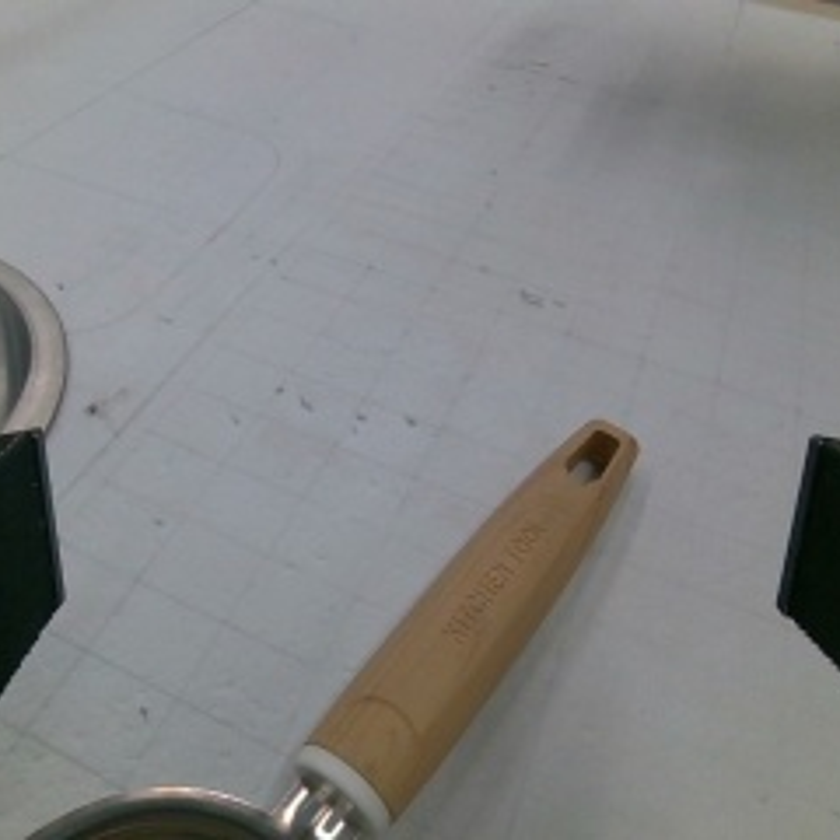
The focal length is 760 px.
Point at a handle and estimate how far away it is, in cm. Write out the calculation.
Pixel: (400, 712)
Edge pixels: (435, 581), (520, 648)
Size in the image = √((520 − 435)² + (648 − 581)²) = 108 px
Real size ≈ 2.2 cm
Depth = focal length × real size / size in the image = 760 × 2.2 / 108 = 15.5 cm
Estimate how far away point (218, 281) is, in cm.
25.6
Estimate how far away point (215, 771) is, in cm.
15.0
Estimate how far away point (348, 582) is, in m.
0.182
